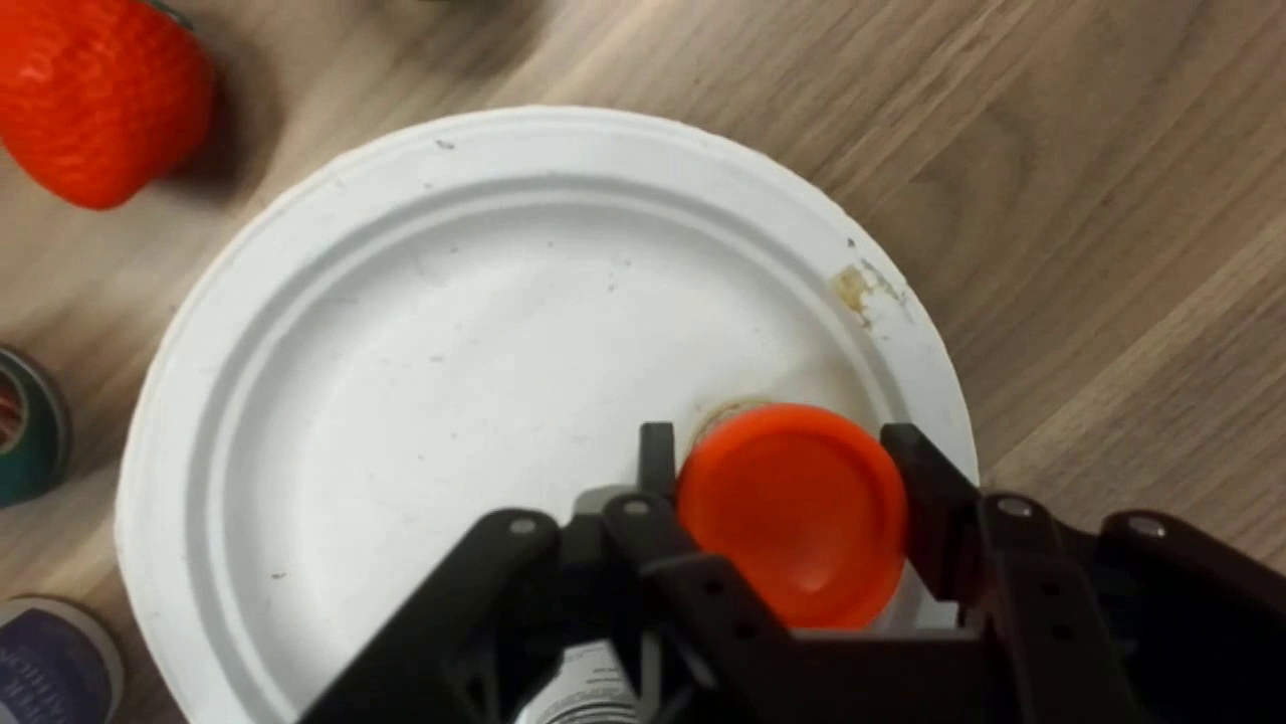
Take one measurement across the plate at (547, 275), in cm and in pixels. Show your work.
Actual size ≈ 19.6 cm
Edges: (118, 507), (871, 239)
Size in the image = √((871 - 118)² + (507 - 239)²) = 799 px
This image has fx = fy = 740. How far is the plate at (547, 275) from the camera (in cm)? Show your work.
Depth = focal length × actual size / size in the image = 740 × 19.6 / 799 = 18.2 cm
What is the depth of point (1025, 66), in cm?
19.0
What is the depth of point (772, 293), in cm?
18.4
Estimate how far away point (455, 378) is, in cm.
19.8
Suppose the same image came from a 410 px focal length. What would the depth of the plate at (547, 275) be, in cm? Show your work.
Depth = focal length × actual size / size in the image = 410 × 19.6 / 799 = 10.1 cm
